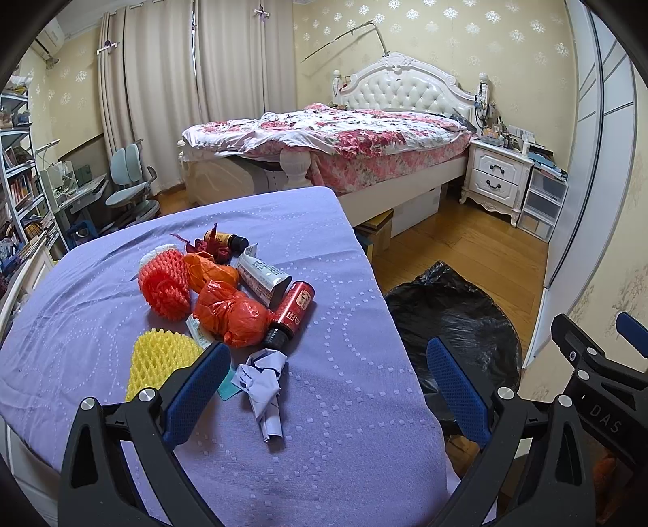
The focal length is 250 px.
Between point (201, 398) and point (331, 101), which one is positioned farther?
point (331, 101)

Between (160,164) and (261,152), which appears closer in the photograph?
(261,152)

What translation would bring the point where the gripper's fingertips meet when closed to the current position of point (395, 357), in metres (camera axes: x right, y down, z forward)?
(0.055, 0.032, 0.052)

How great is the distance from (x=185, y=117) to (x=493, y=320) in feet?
10.017

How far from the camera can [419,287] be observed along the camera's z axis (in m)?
0.435

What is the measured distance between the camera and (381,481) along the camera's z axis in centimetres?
11.1

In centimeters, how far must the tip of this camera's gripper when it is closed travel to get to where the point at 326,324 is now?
8.6

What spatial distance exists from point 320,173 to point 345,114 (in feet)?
4.672

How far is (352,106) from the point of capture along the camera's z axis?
245.4 cm

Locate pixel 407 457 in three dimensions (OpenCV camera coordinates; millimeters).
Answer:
(52, 118, 121)

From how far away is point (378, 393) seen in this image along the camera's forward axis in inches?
6.29

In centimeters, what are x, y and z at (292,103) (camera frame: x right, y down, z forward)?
(-45.1, -229.9, 279.7)

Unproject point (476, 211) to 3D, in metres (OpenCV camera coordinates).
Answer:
(1.197, -0.485, 1.680)

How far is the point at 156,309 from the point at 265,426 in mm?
165

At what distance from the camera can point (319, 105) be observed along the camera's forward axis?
2163 mm

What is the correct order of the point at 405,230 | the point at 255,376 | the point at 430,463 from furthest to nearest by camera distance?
the point at 405,230 → the point at 255,376 → the point at 430,463

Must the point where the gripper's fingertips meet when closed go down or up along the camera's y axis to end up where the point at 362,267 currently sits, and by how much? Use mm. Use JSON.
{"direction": "up", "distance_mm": 41}

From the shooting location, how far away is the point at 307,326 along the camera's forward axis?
8.48 inches

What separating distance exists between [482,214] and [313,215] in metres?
1.834

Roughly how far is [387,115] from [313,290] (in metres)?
1.948

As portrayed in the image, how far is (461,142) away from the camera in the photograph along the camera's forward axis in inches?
54.08

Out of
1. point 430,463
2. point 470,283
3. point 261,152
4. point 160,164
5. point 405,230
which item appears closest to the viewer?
point 430,463

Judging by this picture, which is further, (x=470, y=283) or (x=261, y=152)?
(x=261, y=152)

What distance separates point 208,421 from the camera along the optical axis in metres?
0.147

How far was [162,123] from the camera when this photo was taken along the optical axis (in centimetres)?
186.4

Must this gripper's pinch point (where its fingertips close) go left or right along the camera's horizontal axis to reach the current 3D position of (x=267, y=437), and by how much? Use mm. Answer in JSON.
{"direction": "left", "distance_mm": 37}

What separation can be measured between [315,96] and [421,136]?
2556 mm
